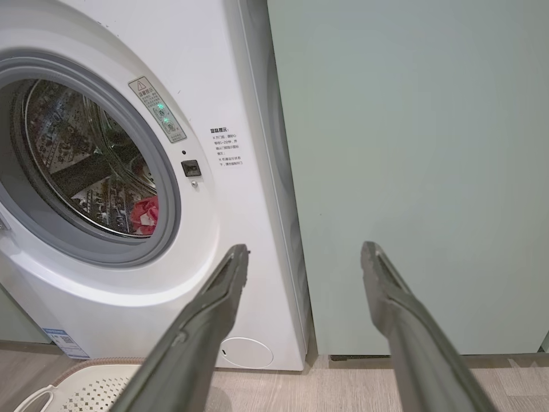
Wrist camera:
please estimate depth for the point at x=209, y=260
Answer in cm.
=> 46.2cm
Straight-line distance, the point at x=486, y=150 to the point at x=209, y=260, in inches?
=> 16.3in
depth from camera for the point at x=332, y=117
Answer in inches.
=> 12.1in
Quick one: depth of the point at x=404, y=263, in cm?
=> 39.3cm
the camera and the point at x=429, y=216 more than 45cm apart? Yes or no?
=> No
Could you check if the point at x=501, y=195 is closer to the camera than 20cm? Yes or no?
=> No
